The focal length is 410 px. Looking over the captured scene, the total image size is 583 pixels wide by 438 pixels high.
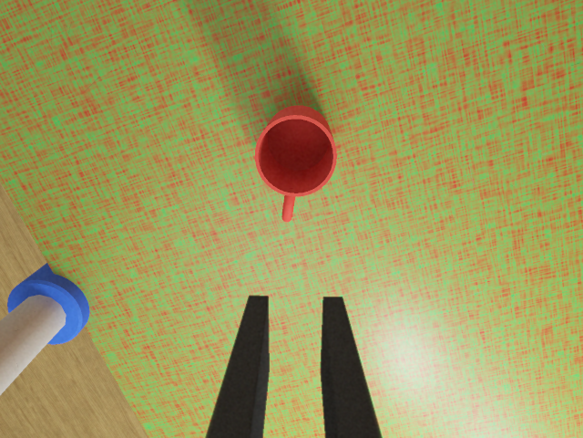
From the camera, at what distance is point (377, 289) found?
0.480 m

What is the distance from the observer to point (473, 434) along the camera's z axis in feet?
1.810

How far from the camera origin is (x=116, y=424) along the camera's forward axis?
1496mm

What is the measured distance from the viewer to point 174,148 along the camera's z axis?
43.1cm

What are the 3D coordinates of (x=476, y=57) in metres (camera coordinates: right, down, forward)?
(0.176, -0.153, 0.388)

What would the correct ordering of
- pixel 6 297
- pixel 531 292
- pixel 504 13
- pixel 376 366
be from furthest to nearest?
pixel 6 297 → pixel 376 366 → pixel 531 292 → pixel 504 13

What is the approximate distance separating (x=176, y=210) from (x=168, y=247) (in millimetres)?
48

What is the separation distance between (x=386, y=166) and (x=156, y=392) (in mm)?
419

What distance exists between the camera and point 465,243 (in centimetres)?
45.5

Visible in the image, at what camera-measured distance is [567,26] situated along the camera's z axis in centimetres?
37.6

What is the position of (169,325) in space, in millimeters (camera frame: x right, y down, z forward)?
(-151, 132, 509)

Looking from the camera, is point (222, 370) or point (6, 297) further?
point (6, 297)

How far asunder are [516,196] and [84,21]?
0.469 metres

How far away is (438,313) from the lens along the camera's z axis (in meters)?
0.488

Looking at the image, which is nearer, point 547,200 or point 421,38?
point 421,38

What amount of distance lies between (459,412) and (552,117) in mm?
382

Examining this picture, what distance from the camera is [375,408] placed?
1.779 ft
